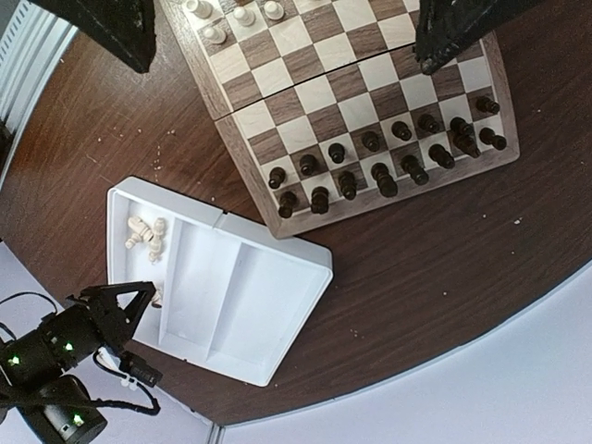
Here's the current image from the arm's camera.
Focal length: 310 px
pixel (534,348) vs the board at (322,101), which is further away I think pixel (534,348).
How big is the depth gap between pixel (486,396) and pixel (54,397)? Depth difference is 6.2in.
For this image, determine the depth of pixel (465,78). Maybe 9.5in.
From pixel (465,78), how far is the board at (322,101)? Somewhere around 5.5in.
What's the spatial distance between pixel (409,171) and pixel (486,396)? Just about 14.9in.
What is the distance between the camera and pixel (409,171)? 10.8in.
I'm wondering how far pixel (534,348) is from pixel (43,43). Approximately 32.4in.
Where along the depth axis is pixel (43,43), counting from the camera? Its depth is about 11.0in.
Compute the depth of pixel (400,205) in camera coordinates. Roughly 13.2in.
